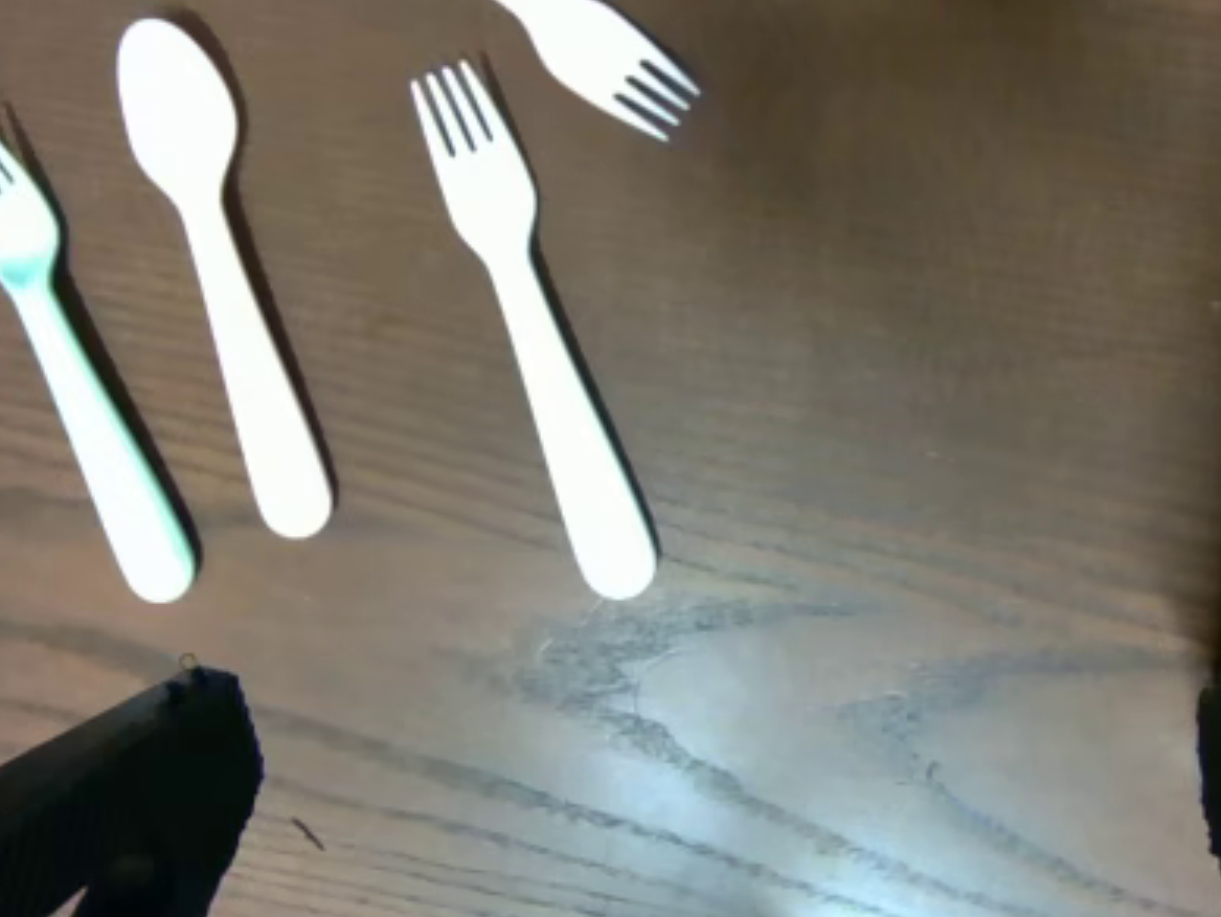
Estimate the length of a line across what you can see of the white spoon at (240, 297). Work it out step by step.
Real size ≈ 16.4 cm
Edges: (148, 21), (317, 528)
Apparent size = sqrt((317 - 148)^2 + (528 - 21)^2) = 534 px
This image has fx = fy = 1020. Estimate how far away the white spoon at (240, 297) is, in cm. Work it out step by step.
Depth = focal length * real size / apparent size = 1020 * 16.4 / 534 = 31.3 cm
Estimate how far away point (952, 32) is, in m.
0.295
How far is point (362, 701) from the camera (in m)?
0.309
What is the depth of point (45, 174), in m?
0.318
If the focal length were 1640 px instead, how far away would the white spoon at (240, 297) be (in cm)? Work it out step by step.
Depth = focal length * real size / apparent size = 1640 * 16.4 / 534 = 50.4 cm
